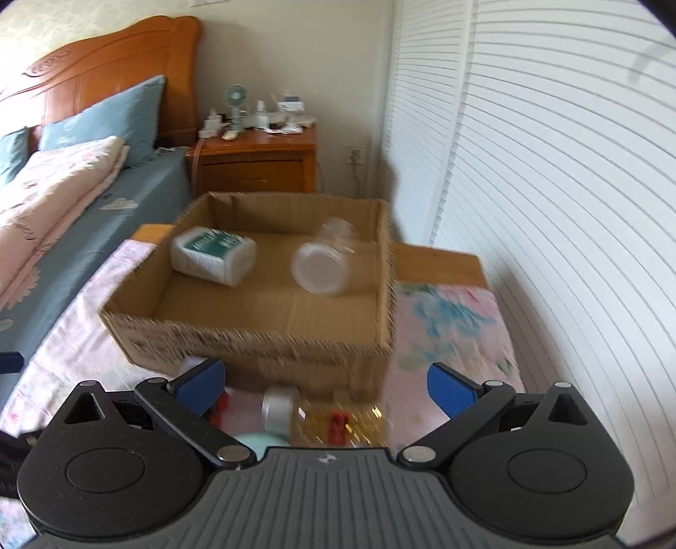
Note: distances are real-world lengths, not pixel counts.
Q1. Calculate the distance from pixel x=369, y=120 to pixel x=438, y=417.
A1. 141.9 cm

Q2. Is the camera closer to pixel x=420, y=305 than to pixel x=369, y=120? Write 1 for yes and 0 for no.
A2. 1

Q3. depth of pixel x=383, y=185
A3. 144.2 cm

